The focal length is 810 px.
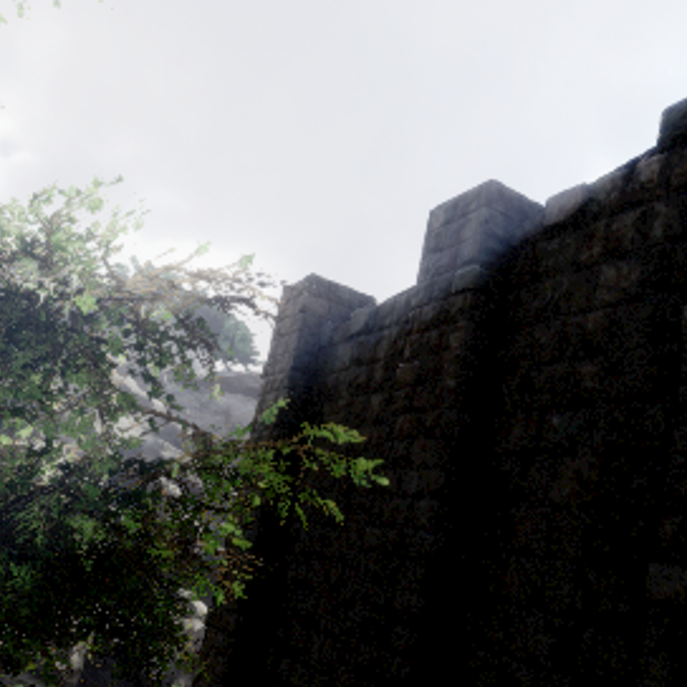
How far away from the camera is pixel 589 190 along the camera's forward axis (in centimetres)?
832

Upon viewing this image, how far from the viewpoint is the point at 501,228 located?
928 cm

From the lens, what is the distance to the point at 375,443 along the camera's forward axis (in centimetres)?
1065

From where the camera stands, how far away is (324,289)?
13.8 meters

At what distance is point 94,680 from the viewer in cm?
2350

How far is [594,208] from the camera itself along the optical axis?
26.7ft

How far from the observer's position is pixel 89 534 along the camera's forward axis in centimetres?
364

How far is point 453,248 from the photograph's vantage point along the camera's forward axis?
9.60 m

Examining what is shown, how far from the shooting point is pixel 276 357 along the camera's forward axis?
14055 millimetres
